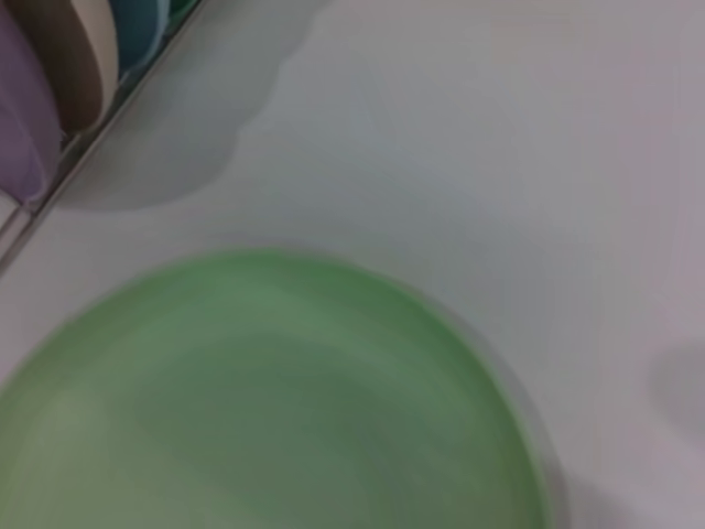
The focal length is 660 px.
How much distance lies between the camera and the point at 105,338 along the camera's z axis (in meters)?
0.26

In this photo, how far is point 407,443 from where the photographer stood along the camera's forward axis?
22.7 centimetres

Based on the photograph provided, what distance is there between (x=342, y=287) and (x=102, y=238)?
0.348 ft

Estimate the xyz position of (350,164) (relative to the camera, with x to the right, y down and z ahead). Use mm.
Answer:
(-4, -43, 282)

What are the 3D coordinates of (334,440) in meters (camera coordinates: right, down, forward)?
(-0.009, 0.060, 0.231)

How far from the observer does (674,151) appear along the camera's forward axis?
0.26 metres

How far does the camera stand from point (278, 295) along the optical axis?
0.26m

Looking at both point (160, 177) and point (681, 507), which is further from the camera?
point (160, 177)

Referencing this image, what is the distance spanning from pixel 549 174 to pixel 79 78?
0.18 metres

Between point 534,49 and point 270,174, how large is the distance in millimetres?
129

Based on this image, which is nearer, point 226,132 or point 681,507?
point 681,507

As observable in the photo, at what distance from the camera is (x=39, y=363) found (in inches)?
10.16

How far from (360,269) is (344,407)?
5.4 centimetres

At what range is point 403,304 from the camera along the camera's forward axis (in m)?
0.25

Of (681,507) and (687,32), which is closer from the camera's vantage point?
(681,507)

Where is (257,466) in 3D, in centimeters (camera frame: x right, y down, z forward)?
(-3.5, 6.9, 23.0)

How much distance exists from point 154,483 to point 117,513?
15 millimetres

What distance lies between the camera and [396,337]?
0.24 meters

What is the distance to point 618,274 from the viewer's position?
0.24m

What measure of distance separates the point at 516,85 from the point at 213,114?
0.14 meters

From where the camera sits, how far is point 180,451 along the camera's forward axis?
0.24 metres
